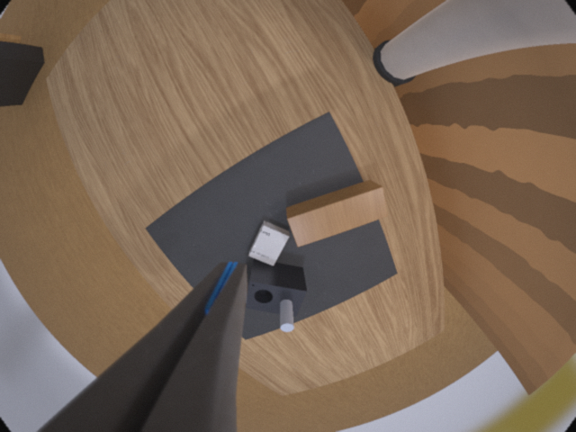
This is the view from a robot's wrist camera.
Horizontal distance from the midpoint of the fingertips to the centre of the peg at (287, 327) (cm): 22 cm
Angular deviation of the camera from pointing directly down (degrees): 21°
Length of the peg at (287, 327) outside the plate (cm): 6 cm
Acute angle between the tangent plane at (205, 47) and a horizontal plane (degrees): 0°
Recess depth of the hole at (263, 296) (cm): 3 cm
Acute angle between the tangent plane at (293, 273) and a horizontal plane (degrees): 90°
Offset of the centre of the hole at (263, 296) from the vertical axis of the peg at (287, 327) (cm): 5 cm
